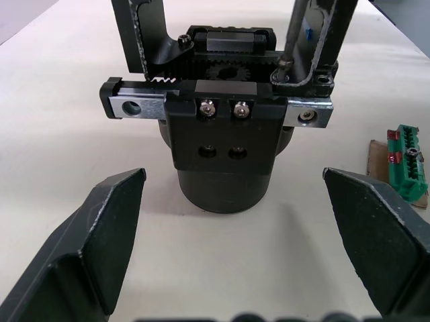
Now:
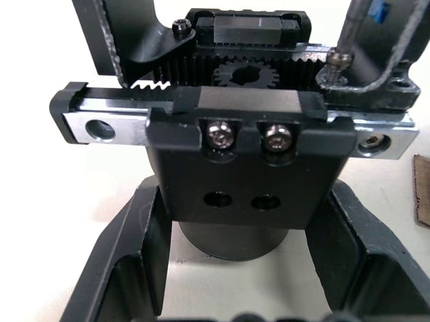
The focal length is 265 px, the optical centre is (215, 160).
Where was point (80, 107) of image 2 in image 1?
[119, 93]
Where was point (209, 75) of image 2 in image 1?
[203, 73]
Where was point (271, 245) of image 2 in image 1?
[252, 201]
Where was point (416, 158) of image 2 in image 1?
[372, 142]
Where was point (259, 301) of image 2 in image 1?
[240, 241]
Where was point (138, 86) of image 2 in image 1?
[155, 80]
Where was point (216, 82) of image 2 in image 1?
[207, 77]
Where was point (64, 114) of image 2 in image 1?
[109, 97]
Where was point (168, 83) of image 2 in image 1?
[175, 79]
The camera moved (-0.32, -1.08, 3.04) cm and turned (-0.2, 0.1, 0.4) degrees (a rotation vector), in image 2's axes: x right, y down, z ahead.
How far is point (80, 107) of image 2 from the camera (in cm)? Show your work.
Match in image 1: (119, 93)
Lens distortion: small
Without the rotation = (119, 93) rotated by (0.2, -0.1, -0.4) degrees = (118, 93)
Shift in x = 118 - 80 = 38 px
Pixels from centre = 118 - 215 = -97 px
Depth = (focal length * move right - pixels from centre * move ahead) / shift = (265 * (-0.32) - (-97) * 3.04) / 38 = (-84.8 - (-294.88)) / 38 = 210.08 / 38 = 5.5 cm
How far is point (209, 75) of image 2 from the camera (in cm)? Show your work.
Match in image 1: (203, 73)
Lens distortion: small
Without the rotation = (203, 73) rotated by (0.2, -0.1, -0.4) degrees = (202, 72)
Shift in x = 202 - 209 = -7 px, too small to triangulate
Depth: about 7.1 cm
